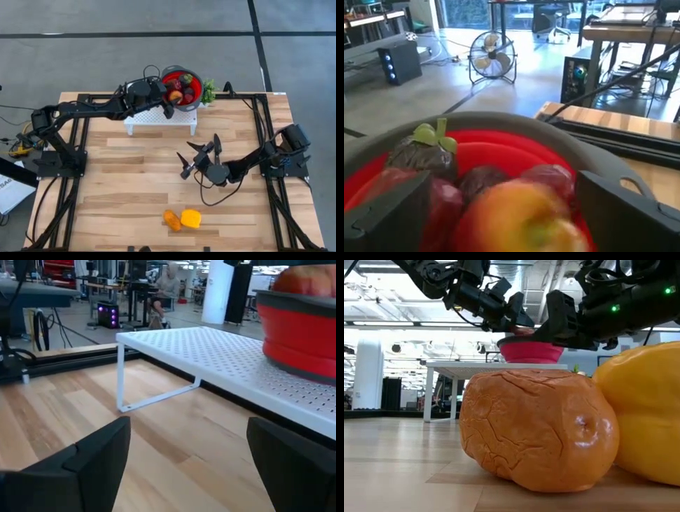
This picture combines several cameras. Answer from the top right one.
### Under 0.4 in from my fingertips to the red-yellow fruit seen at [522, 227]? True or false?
false

